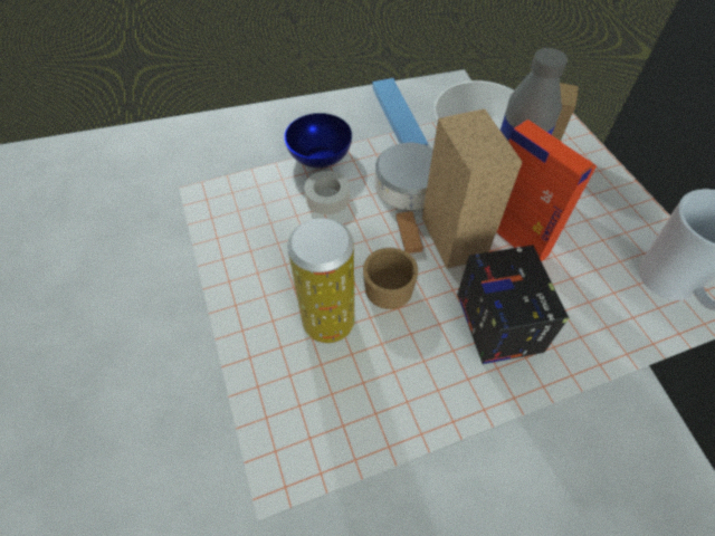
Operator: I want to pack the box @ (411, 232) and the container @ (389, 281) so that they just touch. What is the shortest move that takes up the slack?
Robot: approx. 2 centimetres
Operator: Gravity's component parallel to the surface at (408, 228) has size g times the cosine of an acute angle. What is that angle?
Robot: approx. 89 degrees
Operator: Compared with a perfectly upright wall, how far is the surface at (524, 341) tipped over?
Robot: approx. 0 degrees
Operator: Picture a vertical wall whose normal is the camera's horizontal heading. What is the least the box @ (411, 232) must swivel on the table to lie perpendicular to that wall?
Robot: approx. 9 degrees
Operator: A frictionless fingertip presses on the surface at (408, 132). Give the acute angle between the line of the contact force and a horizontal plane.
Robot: approx. 90 degrees
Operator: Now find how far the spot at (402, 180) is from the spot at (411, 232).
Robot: approx. 6 centimetres
